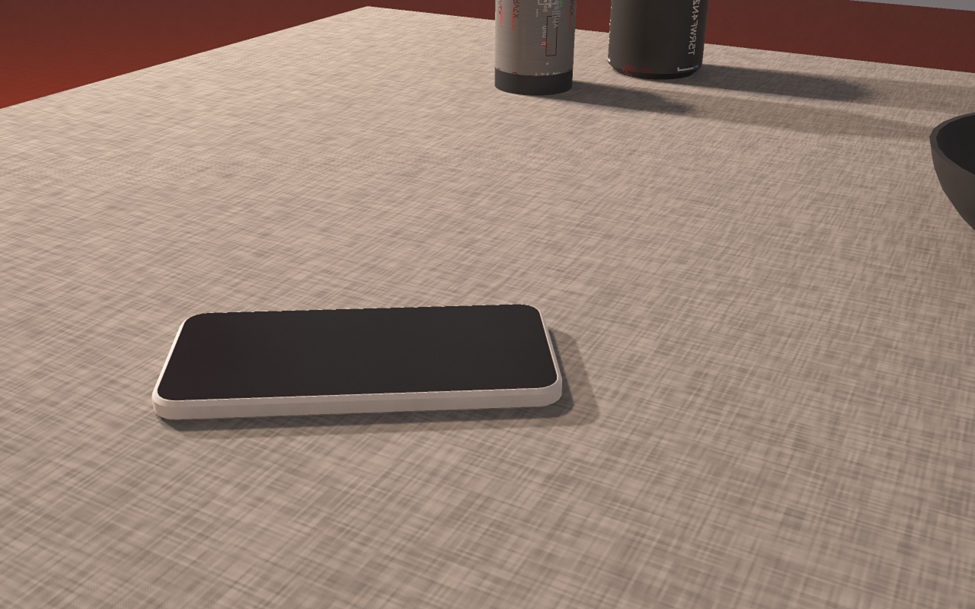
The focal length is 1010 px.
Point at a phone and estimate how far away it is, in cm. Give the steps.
Location: (358, 362)
Edges: (163, 367), (554, 353)
Apparent size = √((554 − 163)² + (367 − 353)²) = 391 px
True size ≈ 14.5 cm
Distance = focal length × true size / apparent size = 1010 × 14.5 / 391 = 37.5 cm
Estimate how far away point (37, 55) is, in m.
3.655
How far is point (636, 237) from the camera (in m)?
0.506
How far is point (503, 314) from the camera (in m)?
0.411
